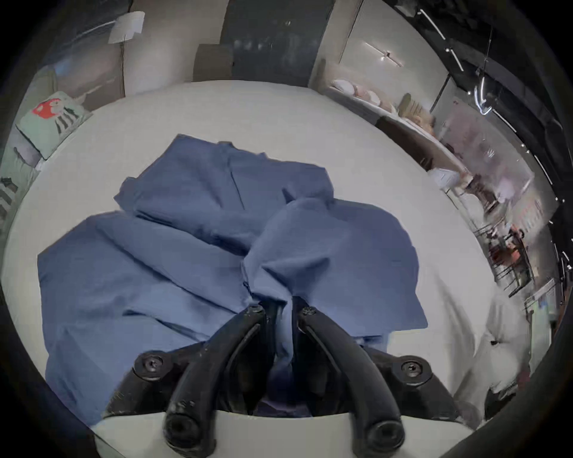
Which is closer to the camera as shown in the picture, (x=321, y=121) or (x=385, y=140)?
(x=321, y=121)

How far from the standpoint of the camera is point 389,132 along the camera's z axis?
1.282m

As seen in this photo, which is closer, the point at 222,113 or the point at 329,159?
the point at 329,159

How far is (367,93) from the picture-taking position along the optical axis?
1932mm

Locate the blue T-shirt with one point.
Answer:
(325, 247)

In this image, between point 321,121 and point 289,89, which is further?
point 289,89

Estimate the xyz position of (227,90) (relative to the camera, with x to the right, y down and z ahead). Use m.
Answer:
(-0.246, -0.578, 0.524)

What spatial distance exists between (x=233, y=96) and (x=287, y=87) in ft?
1.792

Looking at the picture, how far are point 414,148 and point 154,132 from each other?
169.8 centimetres

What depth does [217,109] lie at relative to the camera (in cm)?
34.2

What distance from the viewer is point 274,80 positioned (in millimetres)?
1924

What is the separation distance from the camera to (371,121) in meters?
1.453

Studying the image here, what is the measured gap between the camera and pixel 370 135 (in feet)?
1.564

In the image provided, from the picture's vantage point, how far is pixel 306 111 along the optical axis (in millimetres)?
464

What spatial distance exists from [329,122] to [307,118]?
0.083 metres

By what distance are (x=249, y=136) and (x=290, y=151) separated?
8.2cm

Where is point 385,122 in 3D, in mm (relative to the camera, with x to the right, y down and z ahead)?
(986, -1072, 1300)

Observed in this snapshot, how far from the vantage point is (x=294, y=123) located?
1.159 ft
